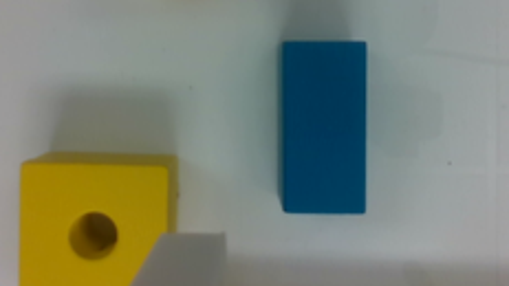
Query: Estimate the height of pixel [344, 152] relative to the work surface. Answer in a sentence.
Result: Relative to the work surface, the height of pixel [344, 152] is 28 mm.
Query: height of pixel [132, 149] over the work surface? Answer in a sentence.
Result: Pixel [132, 149] is 0 mm above the work surface.
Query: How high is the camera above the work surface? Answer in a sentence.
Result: The lens's height over the work surface is 257 mm.
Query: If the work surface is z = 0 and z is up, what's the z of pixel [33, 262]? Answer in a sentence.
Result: Measured up from the work surface, pixel [33, 262] is at 29 mm.
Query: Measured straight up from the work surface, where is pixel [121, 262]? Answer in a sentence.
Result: Pixel [121, 262] is 29 mm above the work surface.
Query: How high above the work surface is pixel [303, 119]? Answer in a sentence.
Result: Pixel [303, 119] is 28 mm above the work surface.
